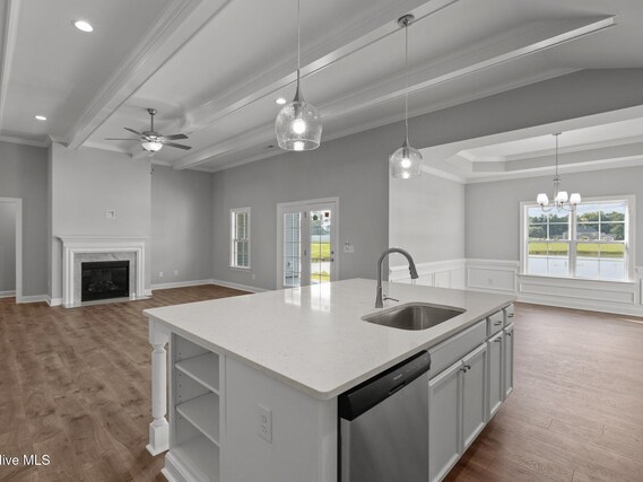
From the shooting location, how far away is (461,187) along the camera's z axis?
769 centimetres

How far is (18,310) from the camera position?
5.54 m

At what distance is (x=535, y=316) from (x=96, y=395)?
6.27 m

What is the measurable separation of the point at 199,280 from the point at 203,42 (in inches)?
256

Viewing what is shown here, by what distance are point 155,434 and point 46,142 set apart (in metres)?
6.80

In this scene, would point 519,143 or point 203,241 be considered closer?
point 519,143

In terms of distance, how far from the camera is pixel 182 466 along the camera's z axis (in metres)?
1.71

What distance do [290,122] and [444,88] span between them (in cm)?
277

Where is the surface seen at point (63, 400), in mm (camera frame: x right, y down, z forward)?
(-2069, 1277, 2588)

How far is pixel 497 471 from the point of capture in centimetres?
197

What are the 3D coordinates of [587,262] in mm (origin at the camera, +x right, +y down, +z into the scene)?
(5003, 405, 6503)

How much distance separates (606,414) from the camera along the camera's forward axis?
103 inches

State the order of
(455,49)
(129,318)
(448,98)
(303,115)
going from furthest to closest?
(129,318) > (448,98) > (455,49) > (303,115)

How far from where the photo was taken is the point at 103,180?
21.4 ft

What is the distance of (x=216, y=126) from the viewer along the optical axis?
5.44 metres

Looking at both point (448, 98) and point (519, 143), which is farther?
point (519, 143)

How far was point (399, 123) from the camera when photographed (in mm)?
4886

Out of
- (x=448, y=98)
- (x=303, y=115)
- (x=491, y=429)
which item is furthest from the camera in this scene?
(x=448, y=98)

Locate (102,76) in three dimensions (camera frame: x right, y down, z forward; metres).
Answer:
(-2.55, -1.92, 3.77)

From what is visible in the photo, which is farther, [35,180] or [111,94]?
[35,180]

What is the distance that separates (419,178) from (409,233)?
105 cm

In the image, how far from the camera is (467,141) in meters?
4.33

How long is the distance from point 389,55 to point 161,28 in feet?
6.96
